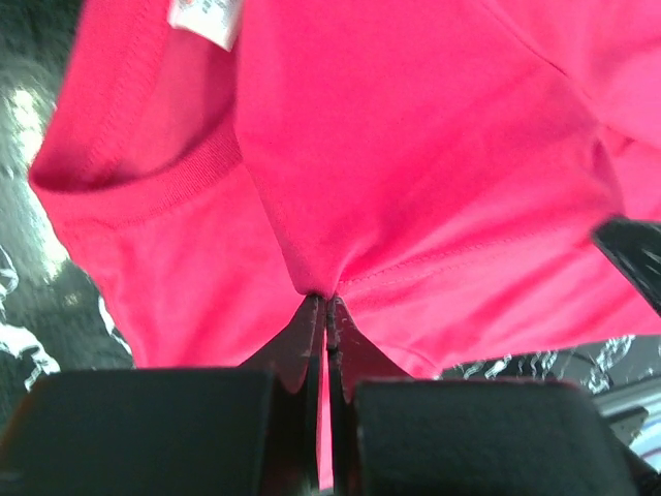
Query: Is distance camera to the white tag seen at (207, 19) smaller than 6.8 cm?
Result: Nope.
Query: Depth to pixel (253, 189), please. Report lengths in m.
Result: 0.196 m.
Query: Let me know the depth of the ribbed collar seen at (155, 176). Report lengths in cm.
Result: 17.9 cm.
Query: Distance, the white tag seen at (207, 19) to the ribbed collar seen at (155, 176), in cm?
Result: 6.9 cm.
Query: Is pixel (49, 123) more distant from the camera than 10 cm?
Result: Yep.
